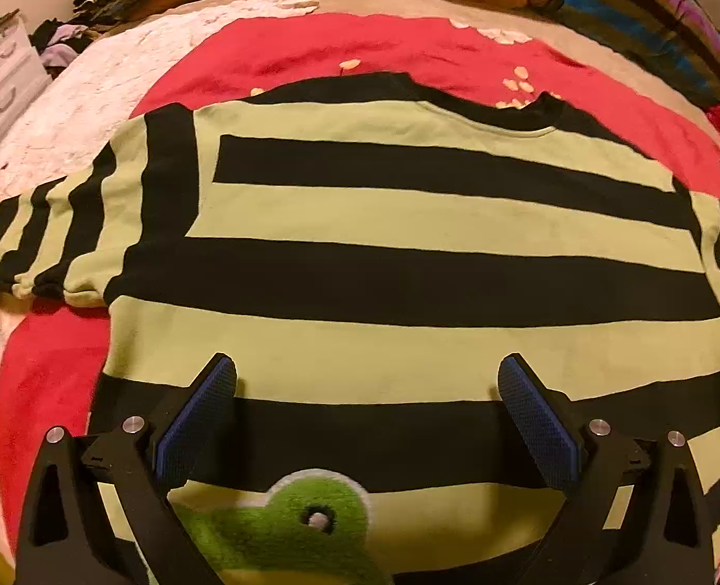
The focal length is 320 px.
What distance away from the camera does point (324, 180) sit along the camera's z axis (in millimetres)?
179

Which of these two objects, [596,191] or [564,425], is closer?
[564,425]

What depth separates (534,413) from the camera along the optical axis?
8.4cm

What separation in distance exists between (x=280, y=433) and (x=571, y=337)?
0.15 metres

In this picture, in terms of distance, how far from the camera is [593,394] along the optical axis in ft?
0.41

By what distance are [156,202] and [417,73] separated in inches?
9.22

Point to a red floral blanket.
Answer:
(52,381)

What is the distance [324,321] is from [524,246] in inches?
4.60

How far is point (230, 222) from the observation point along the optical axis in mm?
165

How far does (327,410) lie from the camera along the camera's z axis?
12.3 cm

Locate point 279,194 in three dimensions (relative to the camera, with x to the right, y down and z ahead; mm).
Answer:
(-46, -56, 174)

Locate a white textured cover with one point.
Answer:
(52, 119)

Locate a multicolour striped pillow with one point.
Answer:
[653, 16]

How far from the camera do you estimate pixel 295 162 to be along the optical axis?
0.18 meters

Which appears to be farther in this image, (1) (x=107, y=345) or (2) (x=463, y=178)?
(2) (x=463, y=178)

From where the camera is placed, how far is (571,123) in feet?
0.67

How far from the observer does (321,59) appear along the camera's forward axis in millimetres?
239

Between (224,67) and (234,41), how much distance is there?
77 mm

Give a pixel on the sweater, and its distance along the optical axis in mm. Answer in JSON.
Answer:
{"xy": [391, 250], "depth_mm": 161}

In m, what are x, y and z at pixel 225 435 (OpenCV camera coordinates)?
(-0.056, 0.060, 0.117)

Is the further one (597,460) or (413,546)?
(413,546)
